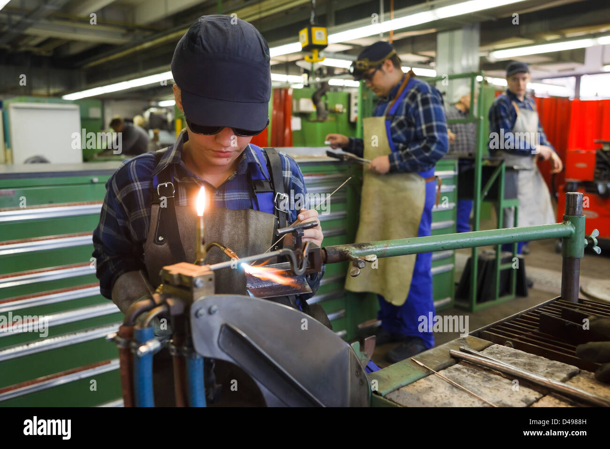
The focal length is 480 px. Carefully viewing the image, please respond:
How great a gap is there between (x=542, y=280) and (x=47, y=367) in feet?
13.9

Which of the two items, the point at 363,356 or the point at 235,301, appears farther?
the point at 363,356

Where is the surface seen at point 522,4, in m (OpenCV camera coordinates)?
(3.10, -3.13, 6.82)

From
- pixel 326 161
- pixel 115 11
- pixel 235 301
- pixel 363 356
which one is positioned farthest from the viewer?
pixel 115 11

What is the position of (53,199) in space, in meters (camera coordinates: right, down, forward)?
(-1.02, -0.10, 1.94)

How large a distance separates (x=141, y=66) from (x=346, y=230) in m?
9.26

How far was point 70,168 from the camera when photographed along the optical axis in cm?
206

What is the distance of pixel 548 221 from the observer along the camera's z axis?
4633 mm

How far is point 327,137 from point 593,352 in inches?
88.9

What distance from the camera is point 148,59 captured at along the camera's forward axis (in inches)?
433

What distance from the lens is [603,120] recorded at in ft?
20.9

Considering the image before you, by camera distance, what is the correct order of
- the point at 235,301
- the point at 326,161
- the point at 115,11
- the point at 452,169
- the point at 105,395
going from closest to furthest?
the point at 235,301, the point at 105,395, the point at 326,161, the point at 452,169, the point at 115,11

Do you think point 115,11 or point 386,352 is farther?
point 115,11

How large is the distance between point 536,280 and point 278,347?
4477 millimetres

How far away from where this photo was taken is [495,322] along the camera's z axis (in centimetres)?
127

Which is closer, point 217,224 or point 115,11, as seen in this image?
point 217,224

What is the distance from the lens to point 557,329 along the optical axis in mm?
1167

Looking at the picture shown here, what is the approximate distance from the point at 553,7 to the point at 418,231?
645 centimetres

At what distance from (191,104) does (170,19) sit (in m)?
8.62

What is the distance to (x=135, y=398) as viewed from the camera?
0.65 meters

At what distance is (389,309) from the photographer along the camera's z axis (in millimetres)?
3012

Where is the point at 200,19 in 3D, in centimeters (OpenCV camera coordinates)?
(-22, -44, 102)

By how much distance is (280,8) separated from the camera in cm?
666
